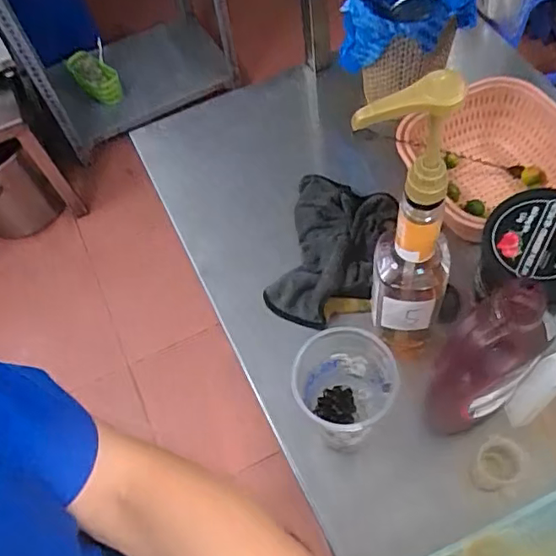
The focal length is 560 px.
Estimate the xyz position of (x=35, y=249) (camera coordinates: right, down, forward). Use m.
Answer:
(-0.738, -0.086, 1.777)

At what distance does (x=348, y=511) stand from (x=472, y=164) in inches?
18.92

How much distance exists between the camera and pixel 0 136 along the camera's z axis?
4.854 feet

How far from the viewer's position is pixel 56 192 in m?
1.70

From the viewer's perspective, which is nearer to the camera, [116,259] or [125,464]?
[125,464]

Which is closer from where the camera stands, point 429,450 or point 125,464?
point 125,464

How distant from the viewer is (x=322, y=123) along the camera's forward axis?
0.88 meters

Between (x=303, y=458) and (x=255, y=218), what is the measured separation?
36.0 cm

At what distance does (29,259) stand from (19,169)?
12.90 inches

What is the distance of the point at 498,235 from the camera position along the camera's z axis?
0.56 meters

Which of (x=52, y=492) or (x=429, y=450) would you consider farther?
(x=429, y=450)

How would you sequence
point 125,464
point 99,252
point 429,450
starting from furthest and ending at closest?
point 99,252
point 429,450
point 125,464

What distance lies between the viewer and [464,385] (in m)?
0.47

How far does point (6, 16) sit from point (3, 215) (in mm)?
525

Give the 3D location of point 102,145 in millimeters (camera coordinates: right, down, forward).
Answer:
(-555, -421, 1846)

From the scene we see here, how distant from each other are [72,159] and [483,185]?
1.47 meters

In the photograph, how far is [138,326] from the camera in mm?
1937

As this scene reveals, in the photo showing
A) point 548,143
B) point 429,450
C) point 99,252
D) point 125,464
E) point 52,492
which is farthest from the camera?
point 99,252

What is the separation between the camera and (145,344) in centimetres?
191.4

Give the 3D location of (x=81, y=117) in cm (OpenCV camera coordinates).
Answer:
(-60.3, -49.4, 179.7)

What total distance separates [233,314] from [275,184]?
10.24 inches

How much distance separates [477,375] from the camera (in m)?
0.46

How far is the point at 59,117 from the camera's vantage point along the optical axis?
1.78 meters
